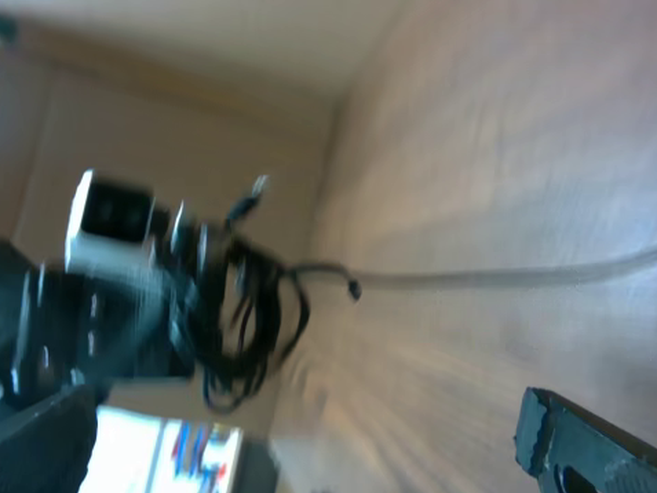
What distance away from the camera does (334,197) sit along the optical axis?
878 mm

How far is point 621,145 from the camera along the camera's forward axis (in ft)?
0.878

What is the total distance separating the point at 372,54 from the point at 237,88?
13.00 inches

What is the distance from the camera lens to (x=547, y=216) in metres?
0.314

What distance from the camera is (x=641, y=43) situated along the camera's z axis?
27.1 centimetres

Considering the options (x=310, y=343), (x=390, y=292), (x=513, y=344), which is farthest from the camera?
(x=310, y=343)

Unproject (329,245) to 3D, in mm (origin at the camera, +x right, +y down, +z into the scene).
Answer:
(2, -1, 835)

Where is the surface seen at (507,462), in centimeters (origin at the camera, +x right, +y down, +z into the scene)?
(11.8, 14.2, 29.7)

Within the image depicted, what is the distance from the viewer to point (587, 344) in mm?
260

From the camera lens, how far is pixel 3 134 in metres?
0.879

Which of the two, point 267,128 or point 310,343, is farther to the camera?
point 267,128

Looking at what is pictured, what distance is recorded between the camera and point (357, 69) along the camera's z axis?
2.990 feet

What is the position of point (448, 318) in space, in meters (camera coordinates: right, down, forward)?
(0.106, 0.064, 0.402)

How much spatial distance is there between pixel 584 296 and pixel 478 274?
0.108 meters

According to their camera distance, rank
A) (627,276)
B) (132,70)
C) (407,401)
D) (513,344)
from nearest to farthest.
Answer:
(627,276), (513,344), (407,401), (132,70)

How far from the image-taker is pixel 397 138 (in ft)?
2.029

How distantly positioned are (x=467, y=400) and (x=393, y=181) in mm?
326

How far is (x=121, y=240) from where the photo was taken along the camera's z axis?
0.280m

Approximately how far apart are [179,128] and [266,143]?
19.1cm

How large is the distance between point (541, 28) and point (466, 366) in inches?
11.09

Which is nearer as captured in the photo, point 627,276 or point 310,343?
point 627,276

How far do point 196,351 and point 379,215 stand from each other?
415 millimetres

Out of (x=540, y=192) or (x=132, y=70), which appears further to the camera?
(x=132, y=70)
